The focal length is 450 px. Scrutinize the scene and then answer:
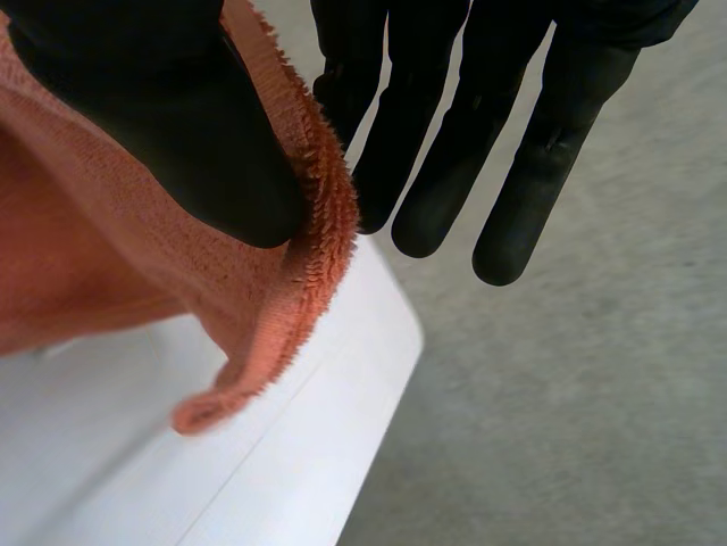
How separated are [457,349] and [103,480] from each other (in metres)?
0.579

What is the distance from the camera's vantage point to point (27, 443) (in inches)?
10.09

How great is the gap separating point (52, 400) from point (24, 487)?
49mm

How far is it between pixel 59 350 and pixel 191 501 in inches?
5.46

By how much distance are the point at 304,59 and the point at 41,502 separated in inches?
24.31

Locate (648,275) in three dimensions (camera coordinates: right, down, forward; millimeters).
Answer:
(389, 9, 598)

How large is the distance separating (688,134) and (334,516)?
0.583 metres

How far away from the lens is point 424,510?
3.058 ft

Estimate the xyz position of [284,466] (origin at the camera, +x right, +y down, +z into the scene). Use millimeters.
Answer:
(-67, 177, 399)

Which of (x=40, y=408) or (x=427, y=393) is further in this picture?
(x=427, y=393)

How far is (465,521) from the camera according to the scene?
900 mm

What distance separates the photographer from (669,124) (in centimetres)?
53.0

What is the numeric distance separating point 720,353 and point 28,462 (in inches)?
29.83

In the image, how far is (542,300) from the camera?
0.669 metres

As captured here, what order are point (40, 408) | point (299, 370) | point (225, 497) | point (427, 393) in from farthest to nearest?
point (427, 393)
point (299, 370)
point (225, 497)
point (40, 408)

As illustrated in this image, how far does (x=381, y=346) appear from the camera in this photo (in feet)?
2.036

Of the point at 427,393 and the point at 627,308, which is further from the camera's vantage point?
the point at 427,393

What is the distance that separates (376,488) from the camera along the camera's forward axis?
96.3 cm

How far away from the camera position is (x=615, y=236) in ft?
1.950

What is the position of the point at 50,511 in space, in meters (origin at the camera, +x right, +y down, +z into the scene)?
(-0.175, 0.137, 0.252)

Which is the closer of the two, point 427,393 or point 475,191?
point 475,191

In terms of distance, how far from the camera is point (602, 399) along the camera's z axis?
68.7cm

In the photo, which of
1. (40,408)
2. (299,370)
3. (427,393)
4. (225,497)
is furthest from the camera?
(427,393)
